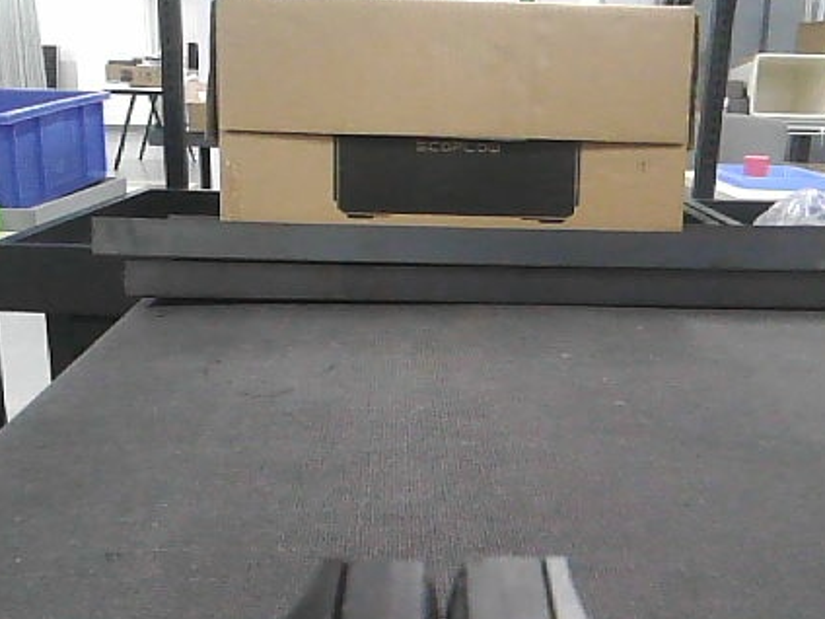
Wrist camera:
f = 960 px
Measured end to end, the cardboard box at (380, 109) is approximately 45.0cm.
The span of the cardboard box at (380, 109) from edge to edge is 21.1cm.
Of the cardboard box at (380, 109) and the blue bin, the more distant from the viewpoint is the blue bin.
